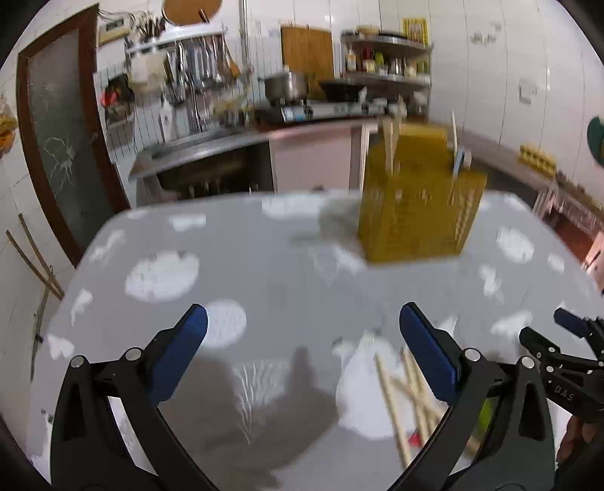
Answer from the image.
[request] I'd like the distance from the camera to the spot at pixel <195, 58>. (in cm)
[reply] 92.3
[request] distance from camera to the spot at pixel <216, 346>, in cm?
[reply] 20.6
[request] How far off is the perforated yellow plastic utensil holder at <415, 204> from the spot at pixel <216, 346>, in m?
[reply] 0.261
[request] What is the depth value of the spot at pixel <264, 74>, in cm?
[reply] 123.2
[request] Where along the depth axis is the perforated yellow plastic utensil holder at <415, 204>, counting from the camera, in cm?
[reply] 23.9
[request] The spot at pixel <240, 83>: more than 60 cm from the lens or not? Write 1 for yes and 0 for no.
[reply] 1
